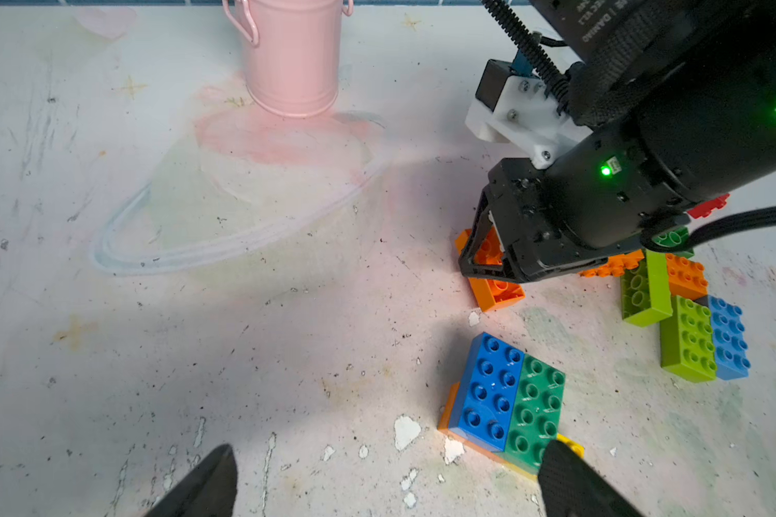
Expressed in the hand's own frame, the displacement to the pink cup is 77 mm to the left, 116 mm up and 251 mm forward.
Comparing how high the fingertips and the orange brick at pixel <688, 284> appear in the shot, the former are lower.
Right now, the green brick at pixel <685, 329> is 333 mm from the gripper tips.
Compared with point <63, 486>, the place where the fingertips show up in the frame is higher.
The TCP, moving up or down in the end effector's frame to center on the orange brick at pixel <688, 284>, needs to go 86 mm down.
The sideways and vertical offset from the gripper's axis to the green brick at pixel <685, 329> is 259 mm to the right and 108 mm down.
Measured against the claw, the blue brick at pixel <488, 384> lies right.
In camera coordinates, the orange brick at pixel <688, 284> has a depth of 324 mm.
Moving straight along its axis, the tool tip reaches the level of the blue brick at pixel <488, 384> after 105 mm.
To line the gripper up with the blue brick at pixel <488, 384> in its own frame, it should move 65 mm to the right and 90 mm down.
